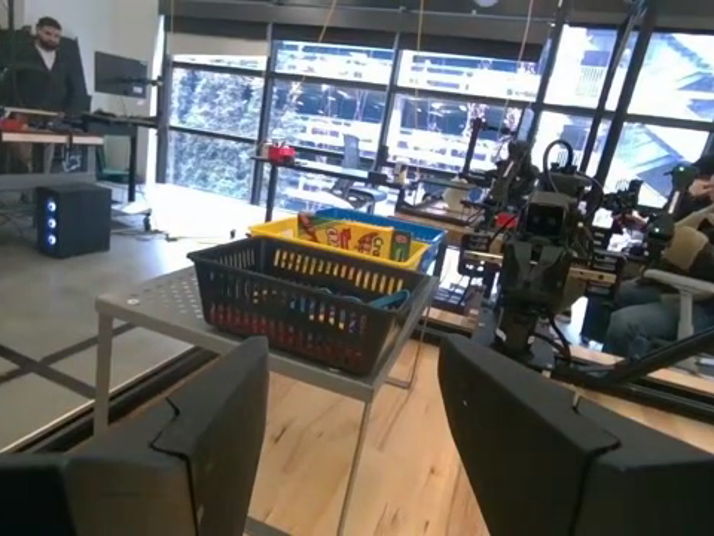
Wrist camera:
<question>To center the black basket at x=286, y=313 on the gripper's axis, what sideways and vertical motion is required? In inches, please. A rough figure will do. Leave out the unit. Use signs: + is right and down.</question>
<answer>[-1, 3]</answer>
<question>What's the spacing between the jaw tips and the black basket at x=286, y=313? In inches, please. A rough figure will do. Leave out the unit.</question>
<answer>8</answer>
